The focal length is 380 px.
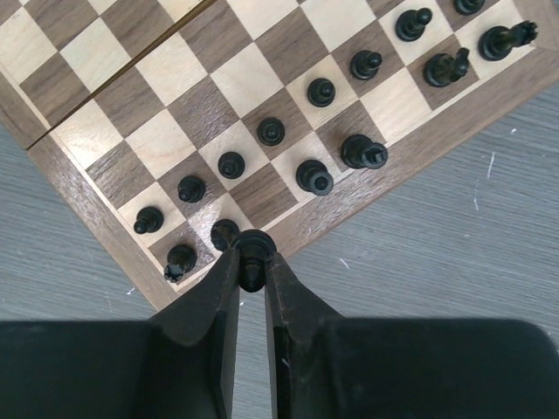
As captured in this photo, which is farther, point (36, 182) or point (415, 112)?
point (36, 182)

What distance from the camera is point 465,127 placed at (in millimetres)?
223

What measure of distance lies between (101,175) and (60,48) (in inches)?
2.88

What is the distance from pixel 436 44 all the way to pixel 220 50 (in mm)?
119

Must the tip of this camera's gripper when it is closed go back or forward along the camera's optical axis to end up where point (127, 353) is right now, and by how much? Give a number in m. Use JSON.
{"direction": "back", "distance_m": 0.114}

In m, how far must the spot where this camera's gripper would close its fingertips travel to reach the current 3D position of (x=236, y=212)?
0.081

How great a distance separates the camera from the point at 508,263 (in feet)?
0.876

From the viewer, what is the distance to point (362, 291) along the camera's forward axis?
10.49 inches

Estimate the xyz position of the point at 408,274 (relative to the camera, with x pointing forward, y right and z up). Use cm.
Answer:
(26.6, 8.9, -4.5)

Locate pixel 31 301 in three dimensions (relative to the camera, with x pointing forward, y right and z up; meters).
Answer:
(0.259, -0.178, -0.066)

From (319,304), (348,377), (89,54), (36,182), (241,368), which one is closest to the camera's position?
(348,377)

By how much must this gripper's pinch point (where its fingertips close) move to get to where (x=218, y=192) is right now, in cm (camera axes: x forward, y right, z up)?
(7.4, -2.5, 3.0)

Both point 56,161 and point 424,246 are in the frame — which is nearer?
point 56,161

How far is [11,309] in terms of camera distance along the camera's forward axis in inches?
10.22

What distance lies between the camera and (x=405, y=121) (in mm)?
220

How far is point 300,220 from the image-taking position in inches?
9.03

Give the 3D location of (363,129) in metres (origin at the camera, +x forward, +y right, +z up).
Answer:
(0.220, 0.048, 0.046)

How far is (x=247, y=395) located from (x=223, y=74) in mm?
225

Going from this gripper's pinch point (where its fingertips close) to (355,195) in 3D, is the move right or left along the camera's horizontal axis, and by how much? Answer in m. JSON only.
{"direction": "right", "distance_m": 0.057}

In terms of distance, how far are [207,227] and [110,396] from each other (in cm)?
19.8

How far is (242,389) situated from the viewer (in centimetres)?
27.8

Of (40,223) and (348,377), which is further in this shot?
(40,223)

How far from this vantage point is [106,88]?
20.8 centimetres

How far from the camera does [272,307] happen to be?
0.297 ft

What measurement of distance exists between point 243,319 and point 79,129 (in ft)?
0.537

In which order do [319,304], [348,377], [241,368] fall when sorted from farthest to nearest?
[241,368]
[319,304]
[348,377]

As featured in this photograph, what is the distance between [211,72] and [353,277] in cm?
16.2
